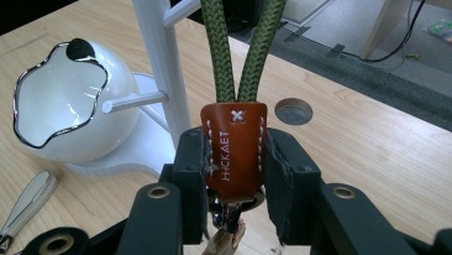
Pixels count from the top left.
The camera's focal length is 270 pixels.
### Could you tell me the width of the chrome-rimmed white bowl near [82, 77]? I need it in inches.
I'd put it at 4.9 in.

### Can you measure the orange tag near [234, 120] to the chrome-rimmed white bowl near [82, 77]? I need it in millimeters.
Estimated: 290 mm.

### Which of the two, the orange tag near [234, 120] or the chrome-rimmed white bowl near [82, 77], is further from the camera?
The chrome-rimmed white bowl, by depth.

